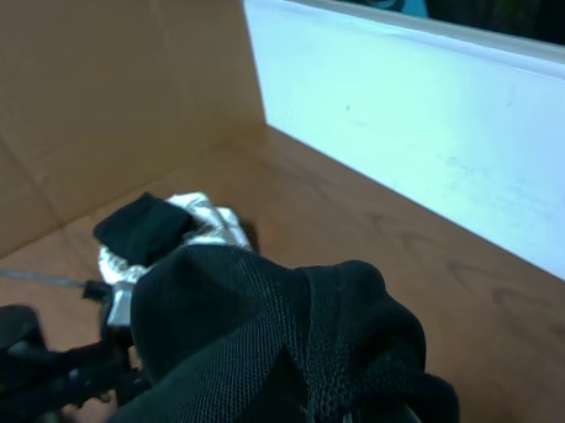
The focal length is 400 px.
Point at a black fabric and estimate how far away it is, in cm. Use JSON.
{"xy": [141, 232], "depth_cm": 66.5}
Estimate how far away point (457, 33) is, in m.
0.649
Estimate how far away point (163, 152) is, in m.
1.034
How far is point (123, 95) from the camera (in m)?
0.904
